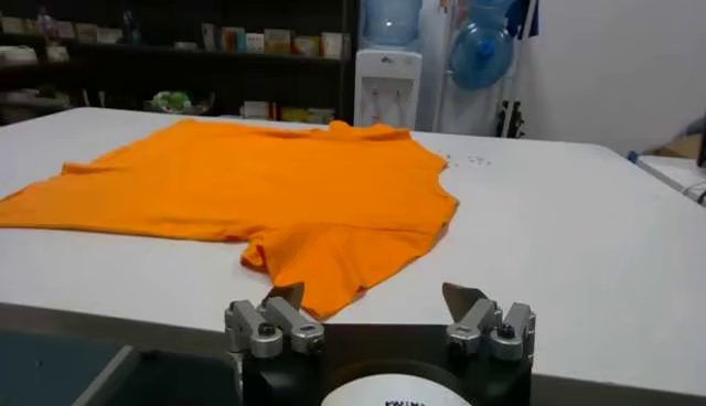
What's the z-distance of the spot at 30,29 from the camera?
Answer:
about 84.5 in
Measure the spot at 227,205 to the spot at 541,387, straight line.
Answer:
about 14.2 in
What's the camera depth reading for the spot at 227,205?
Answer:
about 17.3 in
